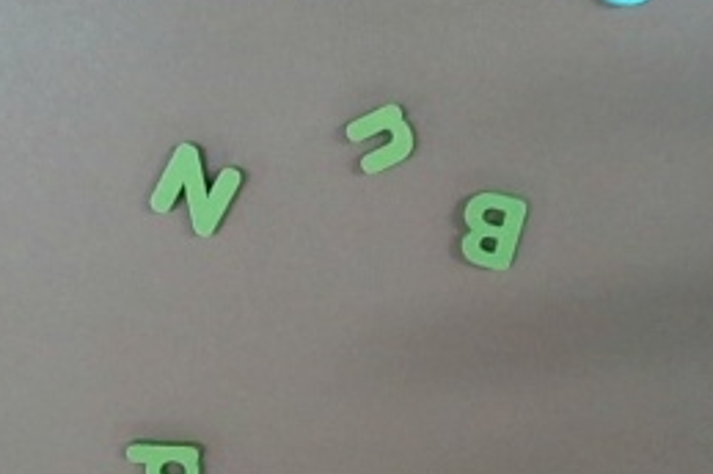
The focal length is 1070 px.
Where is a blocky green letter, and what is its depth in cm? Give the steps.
Position in the image: (185, 177)
Edge pixels: (163, 171), (227, 207)
Apparent size = √((227 - 163)² + (207 - 171)²) = 73 px
Physical size ≈ 3.1 cm
Depth = focal length × physical size / apparent size = 1070 × 3.1 / 73 = 45.4 cm
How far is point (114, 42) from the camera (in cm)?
43.6
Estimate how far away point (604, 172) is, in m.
0.453
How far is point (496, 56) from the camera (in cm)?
43.9
